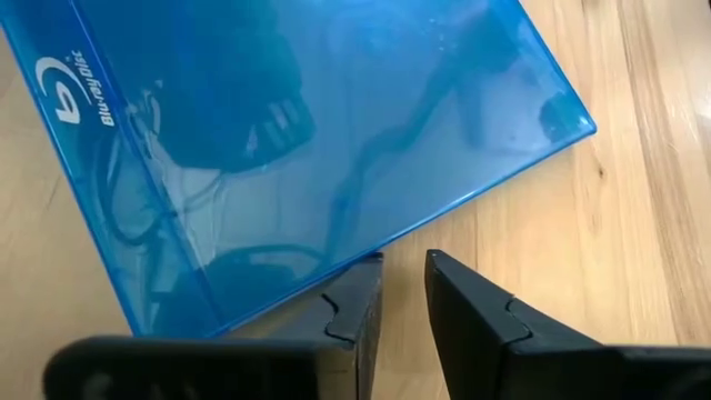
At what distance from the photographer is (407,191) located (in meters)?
0.112

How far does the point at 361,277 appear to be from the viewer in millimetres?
84

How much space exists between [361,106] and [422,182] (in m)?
0.032

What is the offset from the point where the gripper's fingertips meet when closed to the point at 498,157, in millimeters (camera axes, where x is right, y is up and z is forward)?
(36, 35, 10)

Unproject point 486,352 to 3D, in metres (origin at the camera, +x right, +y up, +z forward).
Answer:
(0.022, -0.026, 0.062)

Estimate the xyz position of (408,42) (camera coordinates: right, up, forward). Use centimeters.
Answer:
(1.7, 5.6, 12.5)

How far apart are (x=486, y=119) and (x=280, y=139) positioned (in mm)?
69

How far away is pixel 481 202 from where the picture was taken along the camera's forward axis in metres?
0.116

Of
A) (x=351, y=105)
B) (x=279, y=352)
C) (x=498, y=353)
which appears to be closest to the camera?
(x=279, y=352)

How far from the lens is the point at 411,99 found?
0.120m

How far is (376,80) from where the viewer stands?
0.121 metres

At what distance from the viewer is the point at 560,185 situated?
124 millimetres

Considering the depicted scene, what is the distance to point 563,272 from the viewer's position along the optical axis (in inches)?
4.65

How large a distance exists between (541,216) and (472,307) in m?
0.067

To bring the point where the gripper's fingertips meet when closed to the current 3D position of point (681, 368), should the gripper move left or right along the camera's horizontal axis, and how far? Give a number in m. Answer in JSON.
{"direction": "right", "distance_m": 0.021}

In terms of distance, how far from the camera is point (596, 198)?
0.126 metres

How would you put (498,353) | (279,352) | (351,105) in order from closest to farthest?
1. (279,352)
2. (498,353)
3. (351,105)

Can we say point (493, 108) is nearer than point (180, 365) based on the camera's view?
No

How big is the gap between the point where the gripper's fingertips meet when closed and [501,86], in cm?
7.5

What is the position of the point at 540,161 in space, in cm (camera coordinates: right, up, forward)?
(6.2, 1.4, 12.2)

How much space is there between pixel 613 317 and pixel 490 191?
61 millimetres

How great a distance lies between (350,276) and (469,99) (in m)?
0.076

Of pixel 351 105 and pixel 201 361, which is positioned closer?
pixel 201 361

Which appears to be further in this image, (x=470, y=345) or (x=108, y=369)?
(x=470, y=345)

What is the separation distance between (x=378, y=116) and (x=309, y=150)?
25 millimetres

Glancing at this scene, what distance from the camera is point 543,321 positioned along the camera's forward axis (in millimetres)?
64
